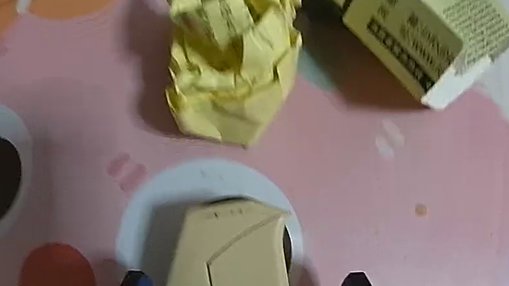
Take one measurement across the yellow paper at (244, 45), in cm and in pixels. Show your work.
True size ≈ 4.6 cm
Opposite edges: (170, 54), (300, 39)
Size in pixels = √((300 − 170)² + (54 − 39)²) = 131 px
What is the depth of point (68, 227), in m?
0.146
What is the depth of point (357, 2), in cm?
13.9
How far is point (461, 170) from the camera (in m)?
0.157
